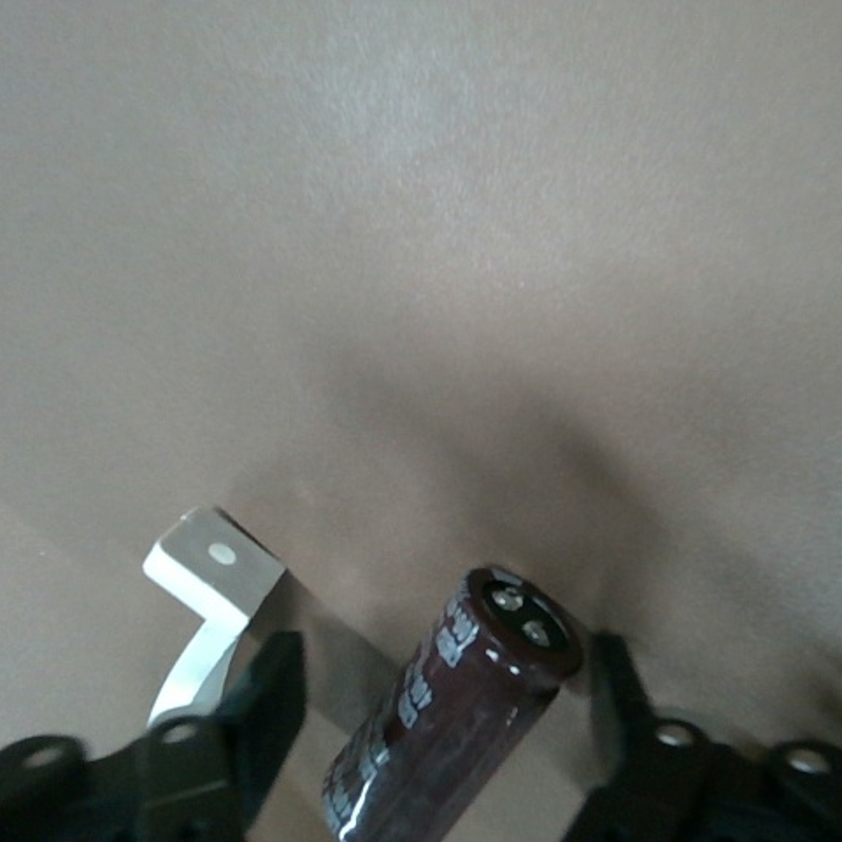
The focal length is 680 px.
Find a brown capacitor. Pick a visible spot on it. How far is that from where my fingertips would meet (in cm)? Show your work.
Where the fingertips would meet: at (445, 685), depth ≈ 16.4 cm
Brown capacitor: at (446, 711), depth ≈ 13.1 cm
Forward = object depth - fingertip depth = 13.1 - 16.4 = -3.3 cm
Right of the fingertips ≈ 0.2 cm
Down from the fingertips ≈ -0.7 cm
Total distance = √(forward² + right² + down²) = √((-3.3)² + 0.2² + (-0.7)²) = 3.4 cm
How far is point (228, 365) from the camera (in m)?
0.156
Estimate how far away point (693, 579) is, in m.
0.147
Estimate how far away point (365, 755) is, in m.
0.142
